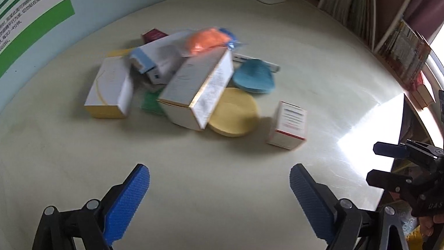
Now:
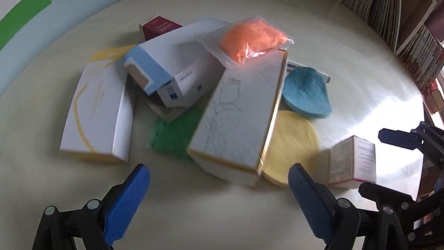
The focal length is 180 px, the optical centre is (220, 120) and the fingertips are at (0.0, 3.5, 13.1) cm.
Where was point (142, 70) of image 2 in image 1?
[139, 61]
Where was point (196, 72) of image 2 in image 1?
[171, 62]
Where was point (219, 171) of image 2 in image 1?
[175, 114]
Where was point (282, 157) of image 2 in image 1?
[225, 116]
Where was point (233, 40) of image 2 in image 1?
[191, 42]
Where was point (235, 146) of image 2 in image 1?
[181, 96]
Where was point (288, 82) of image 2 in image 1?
[240, 70]
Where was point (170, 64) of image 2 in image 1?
[155, 58]
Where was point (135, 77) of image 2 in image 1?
[135, 65]
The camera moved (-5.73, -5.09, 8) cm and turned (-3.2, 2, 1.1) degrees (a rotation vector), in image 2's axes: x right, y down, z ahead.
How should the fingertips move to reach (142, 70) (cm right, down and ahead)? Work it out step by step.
In image 1: (139, 61)
Lens distortion: too large to triangulate
Estimated depth: about 13.1 cm
Right of the camera: about -6.3 cm
Down from the camera: about -4.0 cm
Offset = (right, down, depth) - fingertips = (-6.3, -4.0, 13.1) - (0.0, 3.5, 13.1) = (-6.3, -7.5, 0.0) cm
Would the fingertips close on that exact spot? no
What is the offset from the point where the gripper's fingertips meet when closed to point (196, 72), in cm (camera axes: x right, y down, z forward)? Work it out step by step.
In image 1: (171, 62)
Lens distortion: too large to triangulate
Estimated depth: about 14.4 cm
Right of the camera = (x - centre x) * depth / focal length = (196 - 220) * 14.4 / 180 = -1.9 cm
Down from the camera = (y - centre y) * depth / focal length = (72 - 120) * 14.4 / 180 = -3.8 cm
Offset = (right, down, depth) - fingertips = (-1.9, -3.8, 14.4) - (0.0, 3.5, 13.1) = (-1.9, -7.3, 1.3) cm
Would the fingertips close on that exact spot? no
